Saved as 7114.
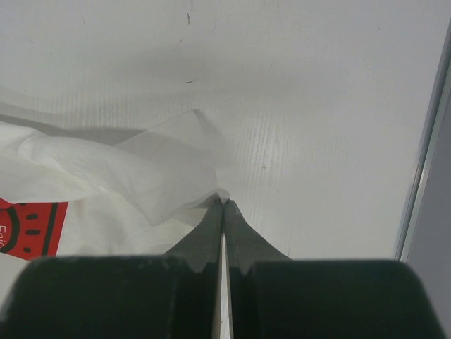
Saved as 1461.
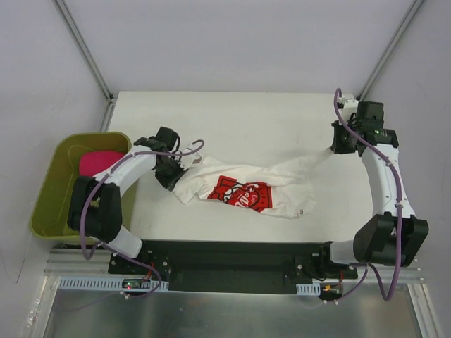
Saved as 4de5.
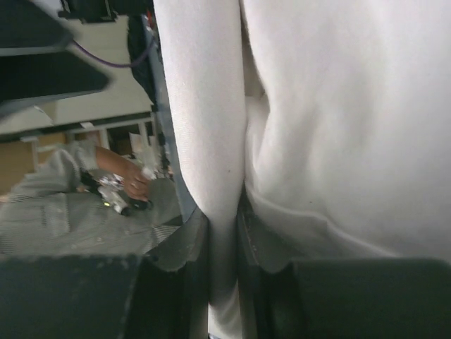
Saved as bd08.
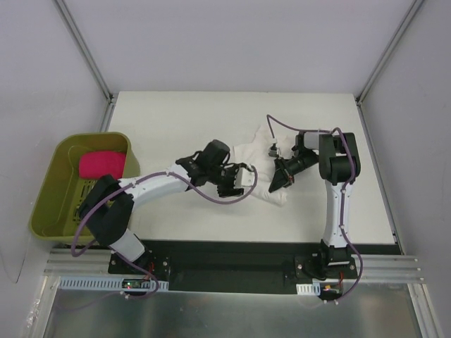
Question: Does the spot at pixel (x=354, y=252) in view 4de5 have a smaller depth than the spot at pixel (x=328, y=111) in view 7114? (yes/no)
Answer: Yes

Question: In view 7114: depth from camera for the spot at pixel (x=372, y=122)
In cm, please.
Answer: Roughly 32.1 cm

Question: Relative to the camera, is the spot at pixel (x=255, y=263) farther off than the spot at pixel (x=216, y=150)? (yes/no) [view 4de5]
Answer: No

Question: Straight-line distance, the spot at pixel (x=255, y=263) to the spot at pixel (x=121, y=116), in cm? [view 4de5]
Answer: Roughly 298.0 cm

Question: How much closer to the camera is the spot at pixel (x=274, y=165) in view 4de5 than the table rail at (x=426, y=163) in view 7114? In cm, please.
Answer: 21.6 cm

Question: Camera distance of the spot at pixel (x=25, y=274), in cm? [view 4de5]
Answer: Roughly 3.2 cm

